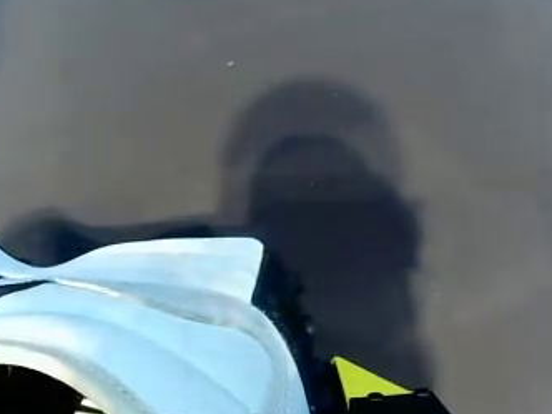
**Question:** How far into the scene is the point at column 551, row 152, counting from the camera? Round it. Answer in a sentence.
**Answer:** In camera coordinates, the point at column 551, row 152 has a depth of 18 centimeters.

**Question:** i need the depth for the point at column 436, row 178
Round it. Answer in a sentence.
**Answer:** In camera coordinates, the point at column 436, row 178 has a depth of 19 centimeters.

**Question:** Please tell me the depth of the point at column 235, row 165 as seen from the camera. Round it. Answer in a sentence.
**Answer:** From the look of it, the point at column 235, row 165 is 20 centimeters from the camera.

**Question:** For this image, determine the depth of the point at column 379, row 341. Round it. Answer in a sentence.
**Answer:** From the viewpoint of this photo, the point at column 379, row 341 is 20 centimeters away.

**Question:** How far would I have to move to get from the point at column 436, row 178 to the point at column 379, row 341 in a straight line? Round it. Answer in a sentence.
**Answer:** Measured point to point, the point at column 436, row 178 and the point at column 379, row 341 are 10 centimeters apart.

**Question:** Let me know the depth of the point at column 438, row 19. Round it. Answer in a sentence.
**Answer:** The distance between the lens and the point at column 438, row 19 is 19 centimeters.

**Question:** Say the depth of the point at column 296, row 228. Round it. Answer in a sentence.
**Answer:** Relative to the camera, the point at column 296, row 228 sits at a depth of 20 centimeters.

